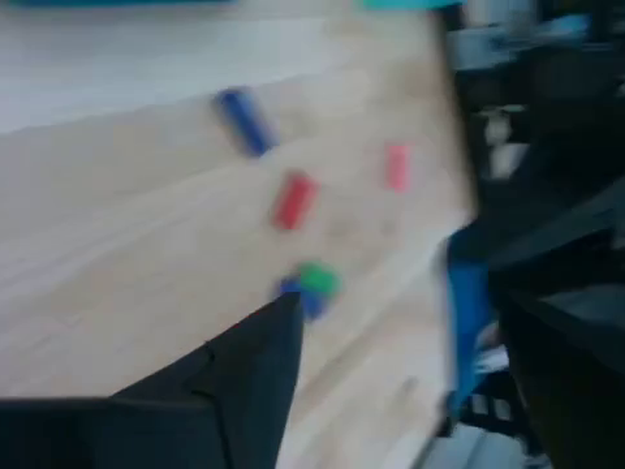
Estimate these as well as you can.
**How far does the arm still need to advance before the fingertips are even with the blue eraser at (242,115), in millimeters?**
217 mm

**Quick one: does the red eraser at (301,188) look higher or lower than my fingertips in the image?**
higher

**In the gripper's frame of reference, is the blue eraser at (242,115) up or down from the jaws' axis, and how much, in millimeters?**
35 mm up

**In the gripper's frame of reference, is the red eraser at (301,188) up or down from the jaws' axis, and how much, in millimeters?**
24 mm down

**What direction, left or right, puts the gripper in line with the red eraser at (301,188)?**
left

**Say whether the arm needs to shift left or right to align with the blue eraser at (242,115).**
left

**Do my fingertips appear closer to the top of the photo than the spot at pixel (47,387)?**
yes

